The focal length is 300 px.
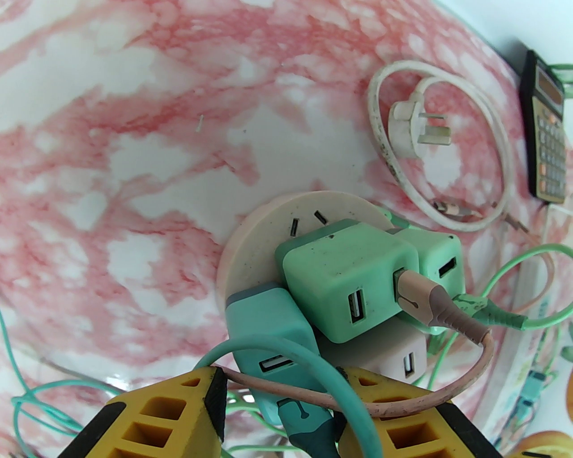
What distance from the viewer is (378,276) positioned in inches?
3.81

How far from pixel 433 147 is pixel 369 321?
0.15m

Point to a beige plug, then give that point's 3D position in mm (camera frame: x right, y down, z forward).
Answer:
(394, 353), at (44, 46, 100)

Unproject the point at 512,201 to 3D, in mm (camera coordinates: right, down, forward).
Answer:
(239, -30, 234)

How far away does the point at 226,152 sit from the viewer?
151 millimetres

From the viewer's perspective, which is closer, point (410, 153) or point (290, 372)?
point (290, 372)

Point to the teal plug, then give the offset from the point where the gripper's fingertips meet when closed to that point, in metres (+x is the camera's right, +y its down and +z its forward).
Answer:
[269,322], offset (0.002, -0.015, 0.007)

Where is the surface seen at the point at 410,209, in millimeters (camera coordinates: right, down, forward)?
(89, -14, 189)

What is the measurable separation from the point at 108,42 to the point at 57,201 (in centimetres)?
9.4

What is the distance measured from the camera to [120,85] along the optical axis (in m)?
0.13

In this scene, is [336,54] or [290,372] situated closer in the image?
[290,372]

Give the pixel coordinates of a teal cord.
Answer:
(269, 341)

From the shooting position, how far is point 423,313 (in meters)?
0.09

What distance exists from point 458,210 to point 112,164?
23.7 cm

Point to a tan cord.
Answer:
[415, 299]

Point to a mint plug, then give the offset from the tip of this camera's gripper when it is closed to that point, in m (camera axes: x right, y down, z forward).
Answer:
(339, 277), offset (0.025, -0.030, 0.004)

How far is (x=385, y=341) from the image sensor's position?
104mm

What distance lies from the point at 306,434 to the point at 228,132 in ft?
0.46

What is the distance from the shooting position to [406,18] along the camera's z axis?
0.18 meters

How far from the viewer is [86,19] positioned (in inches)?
4.57

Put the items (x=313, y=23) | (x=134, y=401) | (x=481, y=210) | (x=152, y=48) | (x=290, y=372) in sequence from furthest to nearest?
1. (x=481, y=210)
2. (x=313, y=23)
3. (x=152, y=48)
4. (x=290, y=372)
5. (x=134, y=401)

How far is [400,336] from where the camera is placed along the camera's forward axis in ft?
0.34
